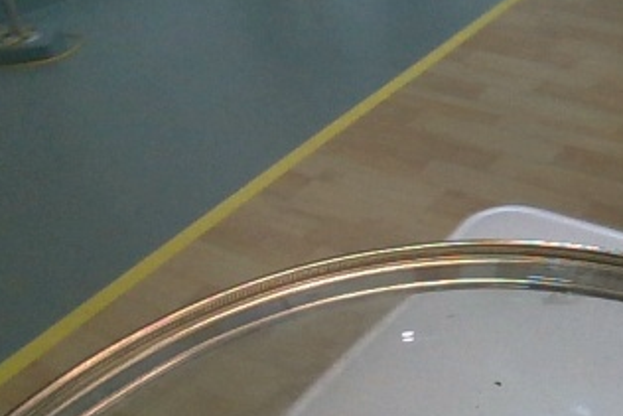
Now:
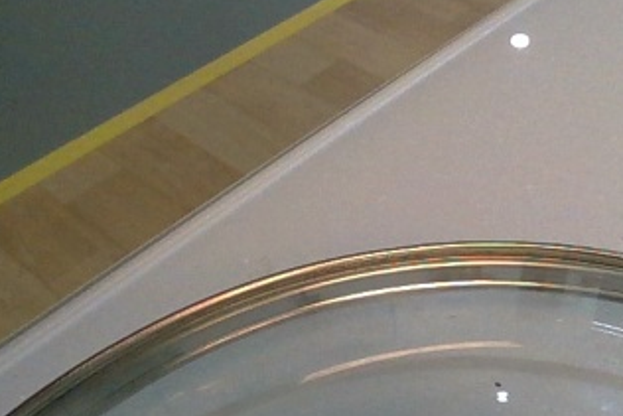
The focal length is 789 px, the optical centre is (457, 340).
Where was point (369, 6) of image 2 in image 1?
[227, 231]
